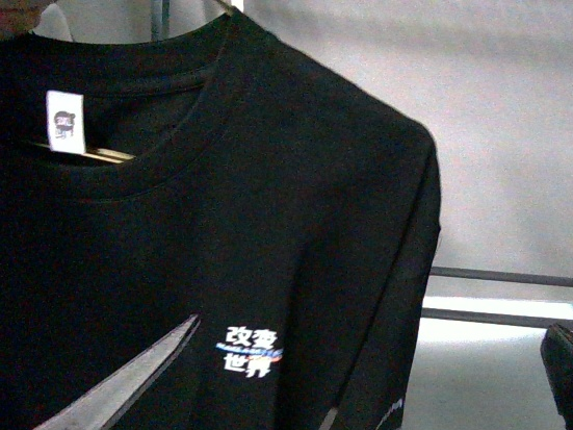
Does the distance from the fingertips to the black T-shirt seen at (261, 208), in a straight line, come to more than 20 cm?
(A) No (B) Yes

A

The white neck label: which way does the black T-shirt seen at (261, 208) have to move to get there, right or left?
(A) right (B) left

B

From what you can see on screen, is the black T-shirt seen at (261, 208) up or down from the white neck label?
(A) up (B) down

B

